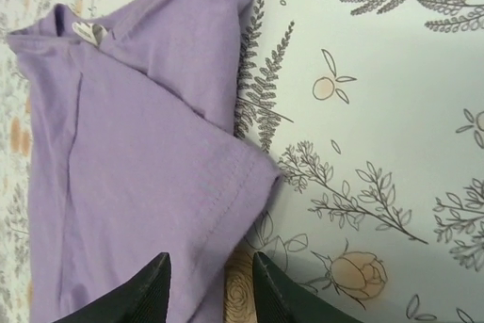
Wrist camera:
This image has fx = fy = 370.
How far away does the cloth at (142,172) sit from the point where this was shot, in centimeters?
19.8 centimeters
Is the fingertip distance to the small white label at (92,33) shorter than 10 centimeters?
no
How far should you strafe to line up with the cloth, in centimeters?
left 3.8 centimeters
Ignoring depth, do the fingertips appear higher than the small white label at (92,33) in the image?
no
